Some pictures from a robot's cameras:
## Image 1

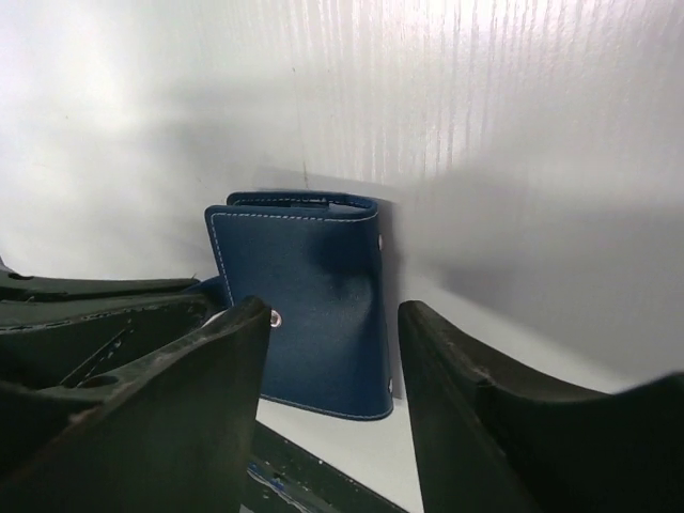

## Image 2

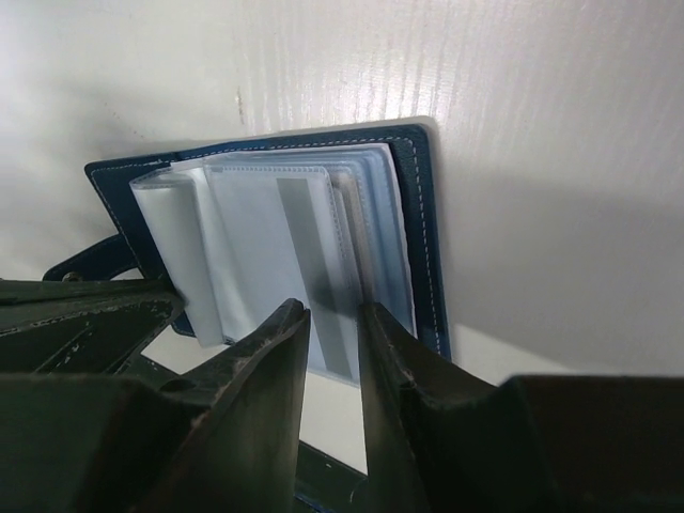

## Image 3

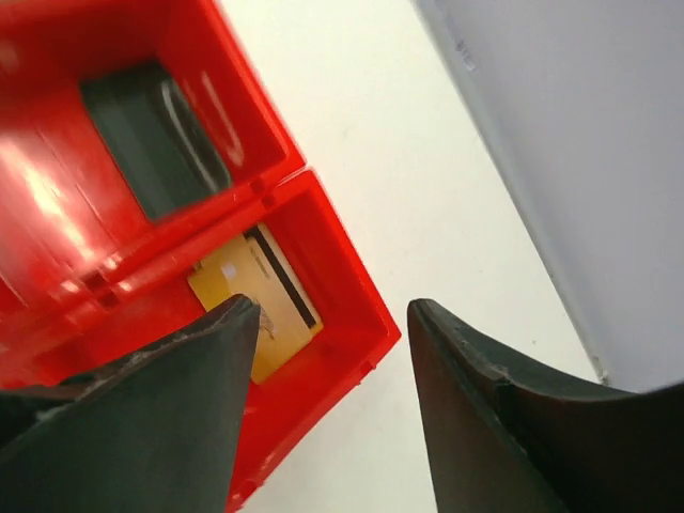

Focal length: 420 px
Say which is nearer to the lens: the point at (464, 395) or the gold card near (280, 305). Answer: The point at (464, 395).
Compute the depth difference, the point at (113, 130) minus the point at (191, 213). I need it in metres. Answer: It's 0.047 m farther away.
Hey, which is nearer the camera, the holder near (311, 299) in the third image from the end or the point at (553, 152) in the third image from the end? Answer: The point at (553, 152) in the third image from the end, I think.
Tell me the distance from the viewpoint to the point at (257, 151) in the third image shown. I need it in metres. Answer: 0.243 m, roughly.
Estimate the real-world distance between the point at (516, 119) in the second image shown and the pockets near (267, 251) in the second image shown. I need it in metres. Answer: Looks like 0.096 m.
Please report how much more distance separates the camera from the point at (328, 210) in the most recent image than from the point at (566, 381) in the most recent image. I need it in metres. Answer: It's 0.161 m deeper.
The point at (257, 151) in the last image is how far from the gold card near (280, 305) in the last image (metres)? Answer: 0.108 m or so.
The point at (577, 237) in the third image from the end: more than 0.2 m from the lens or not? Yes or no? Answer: no
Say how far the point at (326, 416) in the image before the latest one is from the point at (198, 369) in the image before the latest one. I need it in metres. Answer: 0.159 m or so.
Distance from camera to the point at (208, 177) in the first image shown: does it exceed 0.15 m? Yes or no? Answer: yes
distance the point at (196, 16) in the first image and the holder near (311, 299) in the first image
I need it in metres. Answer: About 0.130 m.
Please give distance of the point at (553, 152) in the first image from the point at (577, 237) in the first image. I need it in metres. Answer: The distance is about 0.028 m.
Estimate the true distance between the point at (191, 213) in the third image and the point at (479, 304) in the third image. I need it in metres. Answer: ~0.315 m
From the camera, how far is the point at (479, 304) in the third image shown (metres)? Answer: Estimated at 0.422 m.
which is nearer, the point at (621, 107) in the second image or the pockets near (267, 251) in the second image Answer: The closer one is the point at (621, 107) in the second image.
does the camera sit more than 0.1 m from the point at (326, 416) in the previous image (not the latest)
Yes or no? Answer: yes
